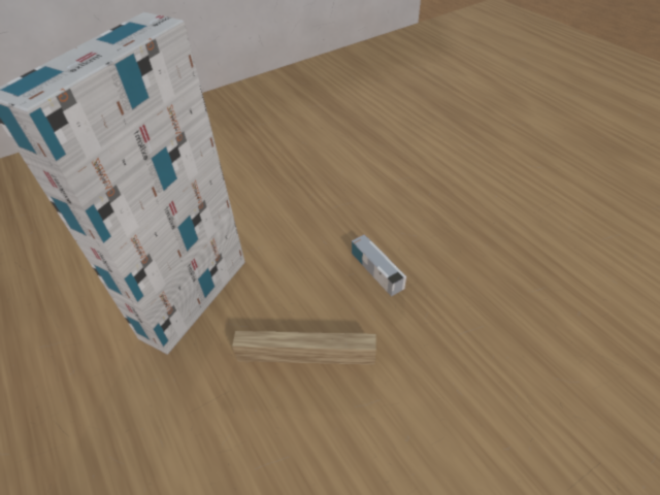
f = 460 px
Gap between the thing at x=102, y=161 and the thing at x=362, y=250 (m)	0.094m
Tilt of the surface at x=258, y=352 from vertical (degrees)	1 degree
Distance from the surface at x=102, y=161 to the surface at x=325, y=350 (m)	0.184m
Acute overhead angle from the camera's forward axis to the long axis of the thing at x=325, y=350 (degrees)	86 degrees
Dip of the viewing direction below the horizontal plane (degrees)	48 degrees
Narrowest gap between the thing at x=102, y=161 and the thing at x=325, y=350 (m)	0.044m
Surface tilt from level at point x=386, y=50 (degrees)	0 degrees
